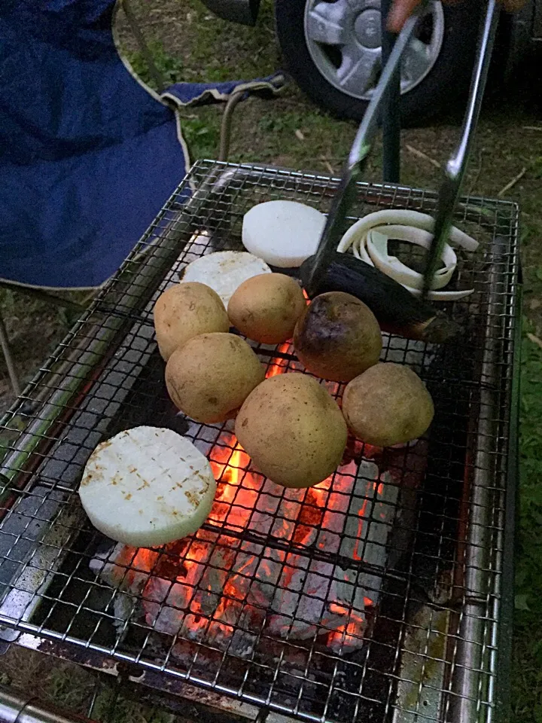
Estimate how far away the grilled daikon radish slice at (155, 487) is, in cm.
38.6
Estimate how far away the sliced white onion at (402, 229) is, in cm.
54.0
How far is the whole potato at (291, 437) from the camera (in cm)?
37.1
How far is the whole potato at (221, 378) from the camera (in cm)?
40.7
